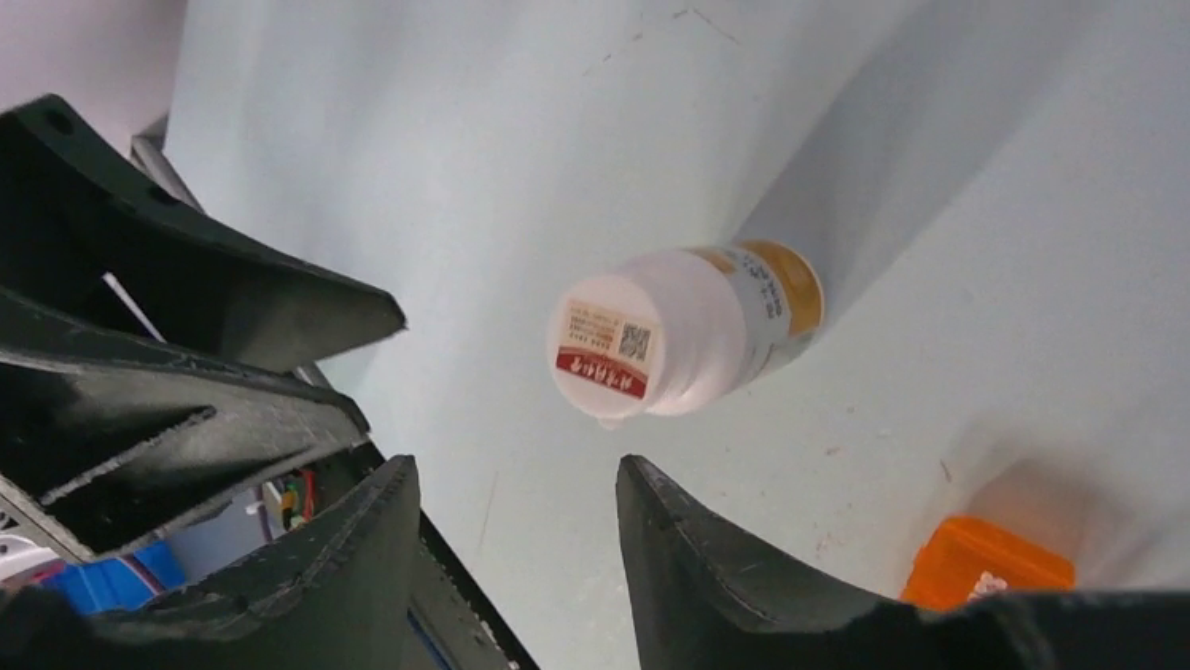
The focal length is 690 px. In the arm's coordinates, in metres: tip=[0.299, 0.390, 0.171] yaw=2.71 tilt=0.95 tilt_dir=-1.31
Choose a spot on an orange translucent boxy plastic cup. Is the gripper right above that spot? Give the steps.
Orange translucent boxy plastic cup: pixel (977, 560)
Going straight down, the gripper lands at: (636, 421)
Offset right in the picture ≈ 0.071 m
Offset up in the picture ≈ -0.050 m
Picture right, in the arm's axes = (cos(yaw), sin(yaw)) = (cos(2.71), sin(2.71)) = (-0.908, 0.418)
Picture up, in the arm's axes = (-sin(yaw), cos(yaw)) = (-0.418, -0.908)
Move = offset right * picture right + offset up * picture up = 0.071 * (-0.908, 0.418) + (-0.050) * (-0.418, -0.908) = (-0.044, 0.075) m
New position = tip + move = (0.299, 0.390) + (-0.044, 0.075) = (0.255, 0.465) m
Length of the move = sqrt((-0.044)^2 + 0.075^2) = 0.087 m
Lined up (within 0.02 m)? 0.087 >= 0.02, so no
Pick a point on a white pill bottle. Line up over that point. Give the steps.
White pill bottle: pixel (672, 327)
Going straight down, the gripper lands at: (636, 421)
Offset right in the picture ≈ 0.008 m
Offset up in the picture ≈ 0.026 m
Picture right, in the arm's axes = (cos(yaw), sin(yaw)) = (cos(2.71), sin(2.71)) = (-0.908, 0.418)
Picture up, in the arm's axes = (-sin(yaw), cos(yaw)) = (-0.418, -0.908)
Move = offset right * picture right + offset up * picture up = 0.008 * (-0.908, 0.418) + 0.026 * (-0.418, -0.908) = (-0.018, -0.020) m
New position = tip + move = (0.299, 0.390) + (-0.018, -0.020) = (0.281, 0.370) m
Length of the move = sqrt((-0.018)^2 + (-0.020)^2) = 0.027 m
Lined up to begin with (within 0.02 m)? 0.027 >= 0.02, so no
